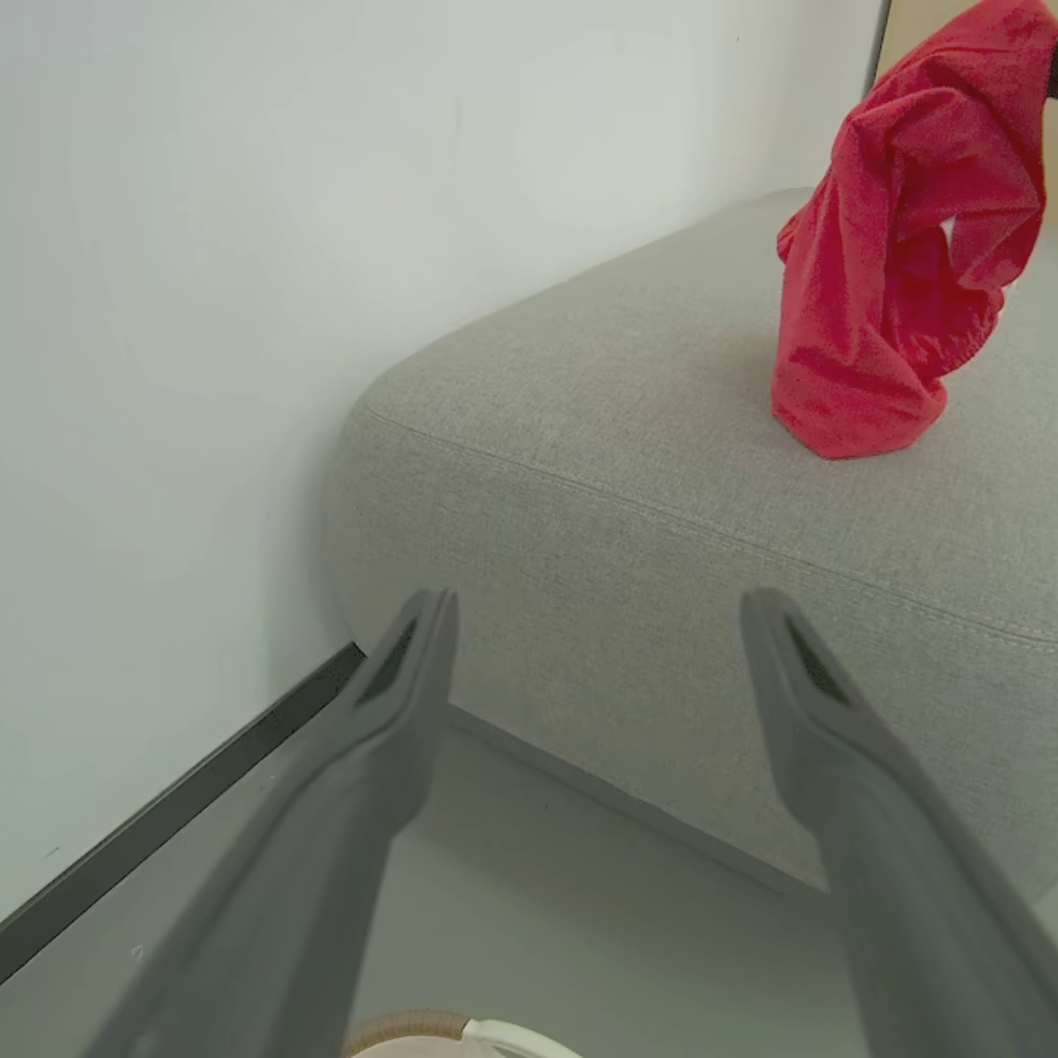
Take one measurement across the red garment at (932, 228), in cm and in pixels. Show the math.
Real size ~ 10.8 cm
Endpoints: (828, 168), (1016, 277)
Size in pixels = sqrt((1016 - 828)**2 + (277 - 168)**2) = 217 px
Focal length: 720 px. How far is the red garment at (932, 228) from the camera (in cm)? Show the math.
Distance = focal length * real size / size in pixels = 720 * 10.8 / 217 = 35.8 cm
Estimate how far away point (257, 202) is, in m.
0.444
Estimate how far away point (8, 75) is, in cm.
31.4
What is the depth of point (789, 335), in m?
0.398
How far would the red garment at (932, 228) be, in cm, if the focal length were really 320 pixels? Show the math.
Distance = focal length * real size / size in pixels = 320 * 10.8 / 217 = 15.9 cm
